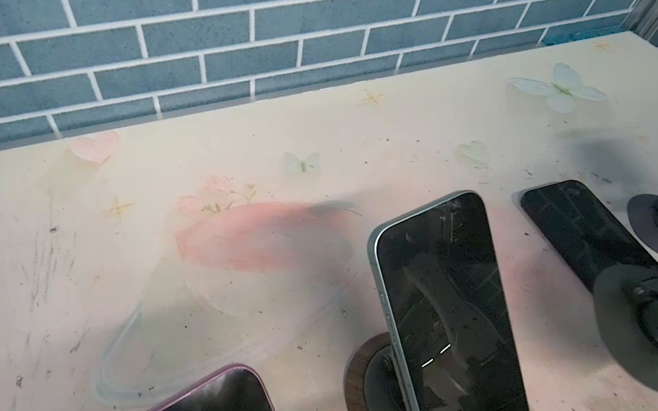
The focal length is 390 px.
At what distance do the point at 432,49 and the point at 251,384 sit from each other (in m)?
0.55

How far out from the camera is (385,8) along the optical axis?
0.52m

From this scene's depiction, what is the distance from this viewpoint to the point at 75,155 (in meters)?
0.39

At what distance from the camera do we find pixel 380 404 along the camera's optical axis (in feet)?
0.89

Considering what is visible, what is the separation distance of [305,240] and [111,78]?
0.29m

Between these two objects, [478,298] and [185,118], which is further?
[185,118]

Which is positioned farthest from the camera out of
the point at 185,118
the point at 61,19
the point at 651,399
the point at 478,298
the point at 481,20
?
the point at 481,20

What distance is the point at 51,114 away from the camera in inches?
16.71

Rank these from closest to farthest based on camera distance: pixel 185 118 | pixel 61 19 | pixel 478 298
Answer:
pixel 478 298
pixel 61 19
pixel 185 118

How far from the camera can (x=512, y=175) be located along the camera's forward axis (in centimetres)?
45.9

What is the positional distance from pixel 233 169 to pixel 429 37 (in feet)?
1.12

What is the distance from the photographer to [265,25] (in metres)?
0.47

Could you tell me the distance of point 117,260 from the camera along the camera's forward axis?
0.33 metres

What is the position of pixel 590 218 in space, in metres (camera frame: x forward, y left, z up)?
(0.420, -0.246, -0.015)

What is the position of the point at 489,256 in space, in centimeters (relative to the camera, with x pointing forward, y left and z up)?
(22.9, -8.5, -2.8)

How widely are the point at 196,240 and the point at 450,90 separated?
37.7 centimetres

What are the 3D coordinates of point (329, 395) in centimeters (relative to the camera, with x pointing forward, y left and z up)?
(28.1, 0.2, -13.3)

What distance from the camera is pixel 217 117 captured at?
1.511 ft

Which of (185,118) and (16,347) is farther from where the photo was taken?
(185,118)

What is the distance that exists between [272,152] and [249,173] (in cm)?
4.0

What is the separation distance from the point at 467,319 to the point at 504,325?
26 mm

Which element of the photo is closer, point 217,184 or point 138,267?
point 138,267

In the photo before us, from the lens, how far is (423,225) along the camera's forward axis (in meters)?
0.21
